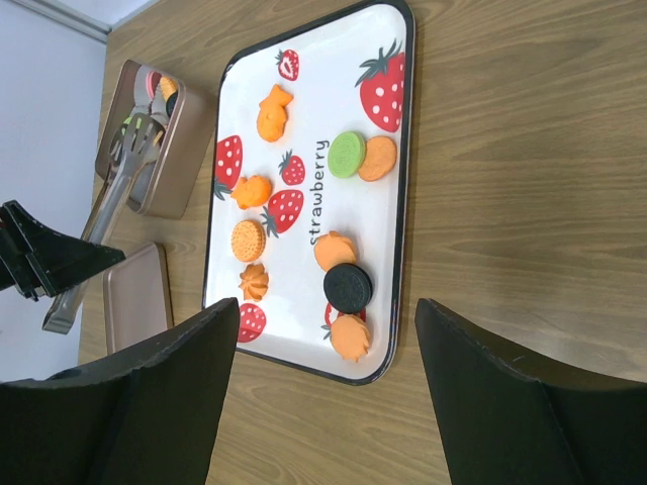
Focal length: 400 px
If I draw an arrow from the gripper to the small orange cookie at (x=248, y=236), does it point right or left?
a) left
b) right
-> a)
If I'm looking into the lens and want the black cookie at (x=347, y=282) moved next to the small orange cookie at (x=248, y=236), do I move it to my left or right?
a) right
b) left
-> a)
